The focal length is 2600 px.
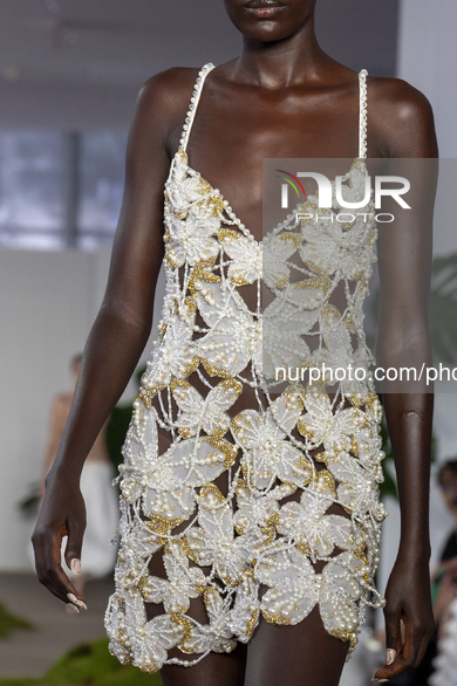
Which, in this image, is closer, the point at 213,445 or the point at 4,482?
the point at 213,445

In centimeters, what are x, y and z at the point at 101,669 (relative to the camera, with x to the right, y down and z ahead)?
(-62, 160, 1277)

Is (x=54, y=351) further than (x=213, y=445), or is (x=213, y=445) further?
(x=54, y=351)

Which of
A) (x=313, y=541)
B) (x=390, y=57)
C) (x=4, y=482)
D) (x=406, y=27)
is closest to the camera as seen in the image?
(x=313, y=541)

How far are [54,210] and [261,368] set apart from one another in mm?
36557

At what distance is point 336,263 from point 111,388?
0.35 meters

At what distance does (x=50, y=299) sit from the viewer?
2229 centimetres

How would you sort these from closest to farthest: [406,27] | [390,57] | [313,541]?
[313,541] → [406,27] → [390,57]

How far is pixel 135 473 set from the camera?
136 inches

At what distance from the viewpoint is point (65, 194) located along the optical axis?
3959 cm

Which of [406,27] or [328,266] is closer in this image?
[328,266]

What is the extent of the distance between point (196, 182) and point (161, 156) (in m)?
0.15

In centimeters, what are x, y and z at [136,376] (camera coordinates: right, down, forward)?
(-57, 21, 1600)

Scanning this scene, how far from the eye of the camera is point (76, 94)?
3455 centimetres

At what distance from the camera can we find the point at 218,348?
3.42 m

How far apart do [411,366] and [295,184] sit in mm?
294

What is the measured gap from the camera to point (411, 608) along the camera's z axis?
319 centimetres

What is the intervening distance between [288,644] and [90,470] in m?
14.6

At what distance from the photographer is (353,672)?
39.2ft

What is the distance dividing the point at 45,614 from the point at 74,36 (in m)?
12.5

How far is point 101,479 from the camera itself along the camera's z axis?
698 inches

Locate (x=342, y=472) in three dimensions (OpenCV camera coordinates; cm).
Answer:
(15, 17, 338)

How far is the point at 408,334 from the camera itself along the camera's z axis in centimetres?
337
